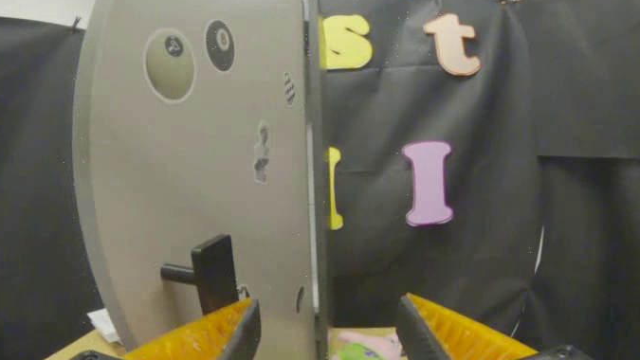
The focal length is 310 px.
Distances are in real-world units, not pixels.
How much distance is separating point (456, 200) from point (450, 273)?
0.971 ft

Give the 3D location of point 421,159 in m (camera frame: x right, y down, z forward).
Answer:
(0.326, -0.077, 0.963)

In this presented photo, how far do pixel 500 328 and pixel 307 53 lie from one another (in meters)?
1.257

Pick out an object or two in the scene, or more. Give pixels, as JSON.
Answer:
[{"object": "grey cabinet door", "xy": [193, 150]}]

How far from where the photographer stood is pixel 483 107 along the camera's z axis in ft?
3.013

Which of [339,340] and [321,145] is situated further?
[339,340]

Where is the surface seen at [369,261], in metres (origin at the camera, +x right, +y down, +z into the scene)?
(0.167, 0.316, 1.004)

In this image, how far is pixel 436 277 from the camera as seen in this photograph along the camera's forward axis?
98.0 cm

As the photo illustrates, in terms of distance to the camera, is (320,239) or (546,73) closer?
(320,239)

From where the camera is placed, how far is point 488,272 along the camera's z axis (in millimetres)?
948

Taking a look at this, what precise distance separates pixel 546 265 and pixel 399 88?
0.880 meters

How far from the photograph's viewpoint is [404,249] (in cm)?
98.8

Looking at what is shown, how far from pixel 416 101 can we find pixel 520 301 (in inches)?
36.94

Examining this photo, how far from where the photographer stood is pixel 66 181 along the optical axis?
96.3 cm

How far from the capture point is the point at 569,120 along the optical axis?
27.47 inches

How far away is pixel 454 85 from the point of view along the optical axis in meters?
0.933

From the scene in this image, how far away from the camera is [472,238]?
954mm
